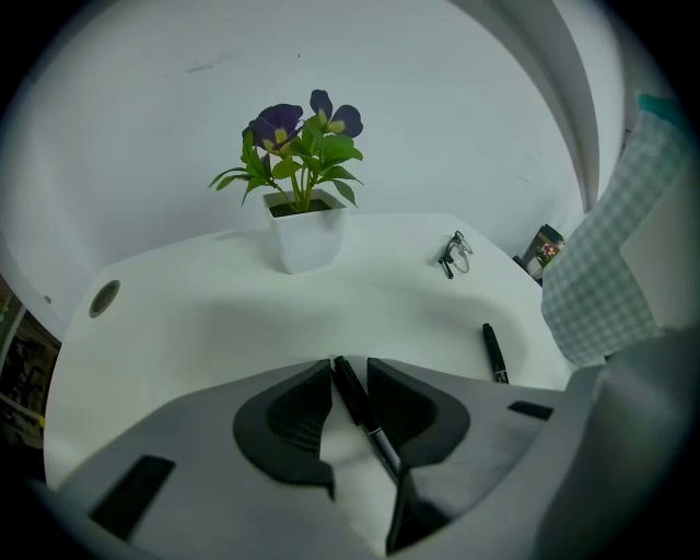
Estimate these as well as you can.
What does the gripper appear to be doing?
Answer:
It appears to be picking up or placing a pen at a white table.
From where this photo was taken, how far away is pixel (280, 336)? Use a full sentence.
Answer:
Seen from the camera, pixel (280, 336) lies at a depth of 0.119 metres.
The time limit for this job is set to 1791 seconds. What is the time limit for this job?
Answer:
The time limit is 1791 seconds.
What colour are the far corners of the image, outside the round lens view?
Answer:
Black
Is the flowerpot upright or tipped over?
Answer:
The flowerpot is standing upright.
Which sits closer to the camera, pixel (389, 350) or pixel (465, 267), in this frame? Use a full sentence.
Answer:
From the camera's viewpoint, the closer of pixel (389, 350) and pixel (465, 267) is pixel (389, 350).
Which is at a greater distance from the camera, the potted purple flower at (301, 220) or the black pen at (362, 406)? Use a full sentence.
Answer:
Of the potted purple flower at (301, 220) and the black pen at (362, 406), the one sitting further away is the potted purple flower.
